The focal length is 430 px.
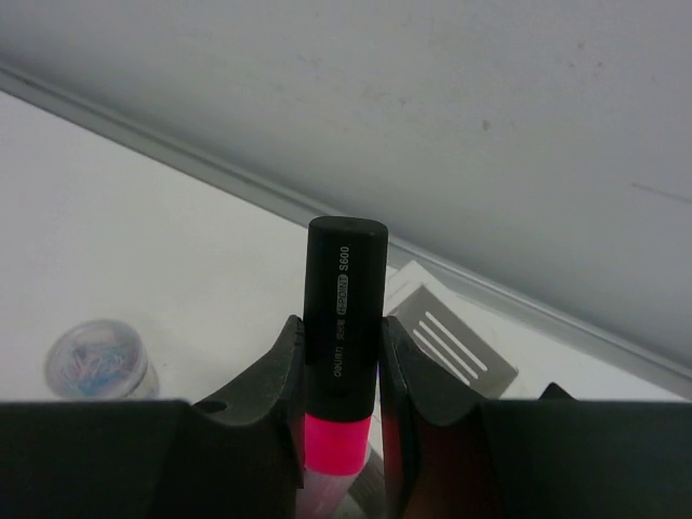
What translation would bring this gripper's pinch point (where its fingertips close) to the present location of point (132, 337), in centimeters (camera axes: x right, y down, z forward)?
(-14.8, 2.8, 14.0)

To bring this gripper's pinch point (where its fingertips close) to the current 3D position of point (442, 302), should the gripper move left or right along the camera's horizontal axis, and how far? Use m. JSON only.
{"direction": "right", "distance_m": 0.057}

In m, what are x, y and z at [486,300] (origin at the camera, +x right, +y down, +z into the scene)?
(0.141, 0.039, 0.444)

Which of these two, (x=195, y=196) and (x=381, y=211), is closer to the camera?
(x=195, y=196)

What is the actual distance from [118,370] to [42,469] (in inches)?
11.25

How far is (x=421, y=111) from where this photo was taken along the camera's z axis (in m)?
0.383

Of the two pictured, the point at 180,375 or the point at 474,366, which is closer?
the point at 474,366

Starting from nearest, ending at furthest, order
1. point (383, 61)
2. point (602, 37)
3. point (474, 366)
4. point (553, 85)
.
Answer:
point (474, 366)
point (602, 37)
point (553, 85)
point (383, 61)

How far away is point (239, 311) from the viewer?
36.8cm

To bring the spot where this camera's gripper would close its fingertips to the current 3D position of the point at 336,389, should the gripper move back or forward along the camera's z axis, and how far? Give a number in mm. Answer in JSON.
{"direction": "back", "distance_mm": 18}

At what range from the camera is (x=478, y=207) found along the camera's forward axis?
0.428 metres

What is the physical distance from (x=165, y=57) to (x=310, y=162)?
0.625ft

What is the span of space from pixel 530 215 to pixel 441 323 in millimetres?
206

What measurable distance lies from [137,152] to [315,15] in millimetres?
242

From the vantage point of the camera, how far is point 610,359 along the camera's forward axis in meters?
0.425

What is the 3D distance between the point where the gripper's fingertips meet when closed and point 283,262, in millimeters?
267

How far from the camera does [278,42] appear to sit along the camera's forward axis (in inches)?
15.46

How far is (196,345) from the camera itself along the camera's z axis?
34.4 cm

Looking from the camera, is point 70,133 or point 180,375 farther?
point 70,133

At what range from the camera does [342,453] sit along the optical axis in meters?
0.136

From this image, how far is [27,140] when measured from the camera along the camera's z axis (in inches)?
17.26

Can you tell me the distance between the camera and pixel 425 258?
466mm

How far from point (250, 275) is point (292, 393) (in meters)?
0.307

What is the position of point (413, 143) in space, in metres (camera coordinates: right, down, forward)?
(0.060, -0.115, 0.408)

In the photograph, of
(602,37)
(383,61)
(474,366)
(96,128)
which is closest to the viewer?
(474,366)

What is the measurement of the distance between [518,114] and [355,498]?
0.318 m

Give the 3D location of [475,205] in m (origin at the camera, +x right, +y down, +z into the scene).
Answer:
(0.125, -0.057, 0.429)
